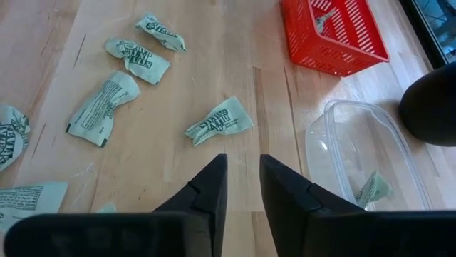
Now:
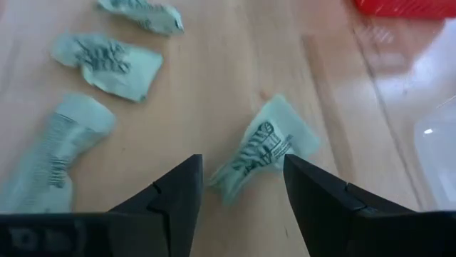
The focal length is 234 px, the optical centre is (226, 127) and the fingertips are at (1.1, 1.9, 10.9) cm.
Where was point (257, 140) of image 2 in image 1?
[217, 116]
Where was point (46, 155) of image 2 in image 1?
[103, 100]
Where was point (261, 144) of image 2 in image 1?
[218, 118]
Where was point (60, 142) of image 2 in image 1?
[112, 95]
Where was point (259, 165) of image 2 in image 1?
[215, 129]
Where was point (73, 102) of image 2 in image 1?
[120, 76]
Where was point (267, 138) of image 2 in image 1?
[222, 116]
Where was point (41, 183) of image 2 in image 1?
[100, 114]
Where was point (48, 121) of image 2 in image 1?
[104, 84]
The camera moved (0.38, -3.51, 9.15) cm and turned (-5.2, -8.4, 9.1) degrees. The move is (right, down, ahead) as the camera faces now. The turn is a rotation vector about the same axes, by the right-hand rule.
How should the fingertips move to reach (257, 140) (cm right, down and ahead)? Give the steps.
Match in image 1: (217, 116)
Lens distortion: small
With the camera's turn undone = (217, 116) rotated by (5.2, 8.4, -9.1) degrees = (248, 93)
Disparity in y = 93 - 140 = -47 px
Pixels from centre = 93 - 127 = -34 px
Depth = (focal length * move down - pixels from centre * move ahead) / disparity = (234 * (-3.51) - (-34) * 9.15) / (-47) = (-821.34 - (-311.1)) / (-47) = -510.24 / (-47) = 10.9 cm
Right of the camera = (x - centre x) * depth / focal length = (257 - 226) * 10.9 / 234 = 1.4 cm
Down from the camera = (y - centre y) * depth / focal length = (140 - 127) * 10.9 / 234 = 0.6 cm
From the fingertips = (right, down, depth) - fingertips = (1.4, 0.6, 10.9) - (1.1, 1.9, 10.9) = (0.3, -1.3, 0.0) cm
Would the fingertips close on that exact spot? maybe
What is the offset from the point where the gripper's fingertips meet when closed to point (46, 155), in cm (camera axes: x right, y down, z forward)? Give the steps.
Match in image 1: (103, 100)
Lens distortion: small
With the camera's turn undone = (103, 100) rotated by (5.2, 8.4, -9.1) degrees = (139, 97)
Disparity in x = 139 - 46 = 93 px
Pixels from centre = 139 - 226 = -87 px
Depth = (focal length * move right - pixels from centre * move ahead) / disparity = (234 * 0.38 - (-87) * 9.15) / 93 = (88.92 - (-796.05)) / 93 = 884.97 / 93 = 9.5 cm
Right of the camera = (x - centre x) * depth / focal length = (46 - 226) * 9.5 / 234 = -7.3 cm
Down from the camera = (y - centre y) * depth / focal length = (155 - 127) * 9.5 / 234 = 1.1 cm
From the fingertips = (right, down, depth) - fingertips = (-7.3, 1.1, 9.5) - (1.1, 1.9, 10.9) = (-8.4, -0.8, -1.4) cm
Would the fingertips close on that exact spot? no
